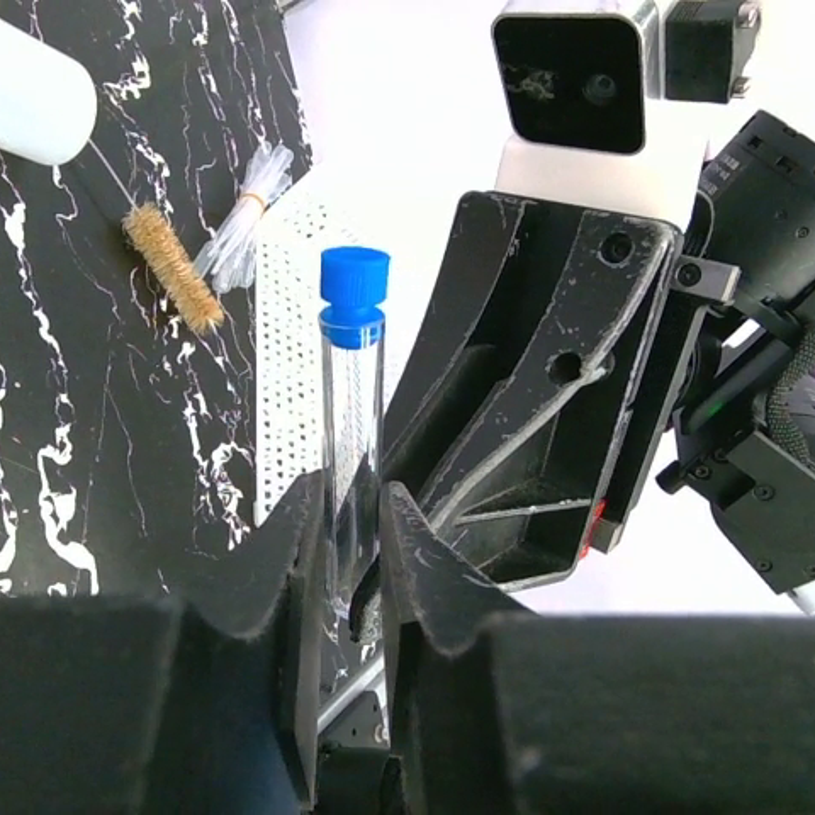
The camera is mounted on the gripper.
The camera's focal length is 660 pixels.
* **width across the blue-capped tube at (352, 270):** 1 centimetre
